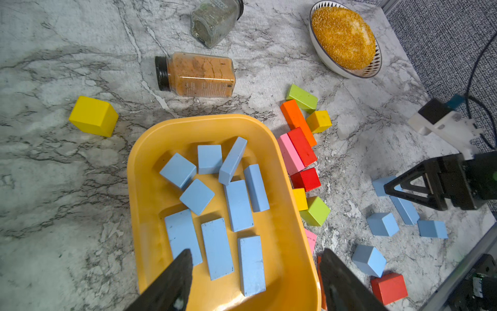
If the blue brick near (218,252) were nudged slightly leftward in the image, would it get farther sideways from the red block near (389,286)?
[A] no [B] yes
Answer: B
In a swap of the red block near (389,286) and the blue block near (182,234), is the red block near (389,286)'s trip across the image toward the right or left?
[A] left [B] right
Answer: A
